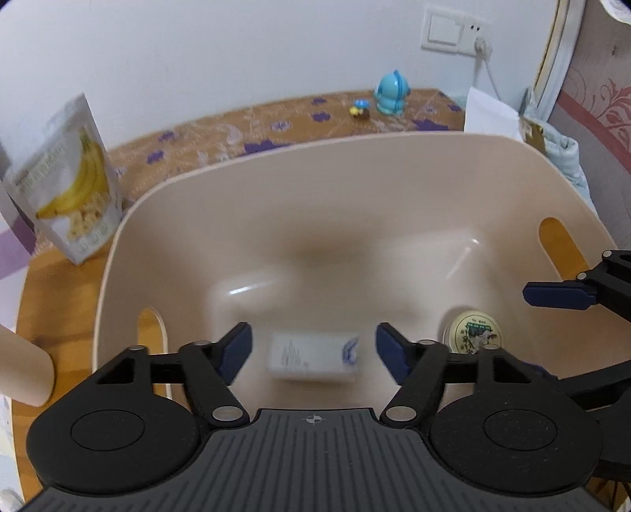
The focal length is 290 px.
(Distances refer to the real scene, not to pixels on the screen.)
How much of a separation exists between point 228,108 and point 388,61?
288 mm

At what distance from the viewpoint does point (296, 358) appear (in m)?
0.20

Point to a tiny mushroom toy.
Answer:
(359, 108)

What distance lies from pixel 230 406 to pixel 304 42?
0.47 meters

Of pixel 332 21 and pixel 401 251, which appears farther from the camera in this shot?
pixel 332 21

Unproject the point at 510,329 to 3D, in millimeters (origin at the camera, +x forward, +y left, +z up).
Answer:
(212, -171, -62)

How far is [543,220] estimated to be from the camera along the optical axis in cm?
18.7

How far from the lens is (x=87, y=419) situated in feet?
0.15

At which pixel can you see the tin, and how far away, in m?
(475, 335), 0.192 m

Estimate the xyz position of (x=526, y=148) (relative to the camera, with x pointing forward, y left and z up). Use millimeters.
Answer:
(174, -165, 86)

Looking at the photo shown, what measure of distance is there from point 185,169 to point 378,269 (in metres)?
0.27

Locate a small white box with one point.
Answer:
(314, 357)

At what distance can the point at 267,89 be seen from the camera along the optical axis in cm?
41.6

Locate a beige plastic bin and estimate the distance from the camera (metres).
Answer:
(316, 146), 0.163 metres

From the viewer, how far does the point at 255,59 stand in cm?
36.6

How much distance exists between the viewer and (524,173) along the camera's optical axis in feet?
0.61

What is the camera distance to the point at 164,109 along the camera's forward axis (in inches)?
15.04

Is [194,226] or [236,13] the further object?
[236,13]

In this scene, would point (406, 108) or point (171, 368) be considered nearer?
point (171, 368)

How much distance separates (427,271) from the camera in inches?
9.68

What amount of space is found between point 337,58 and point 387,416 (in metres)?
0.50

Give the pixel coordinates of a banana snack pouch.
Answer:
[75, 185]
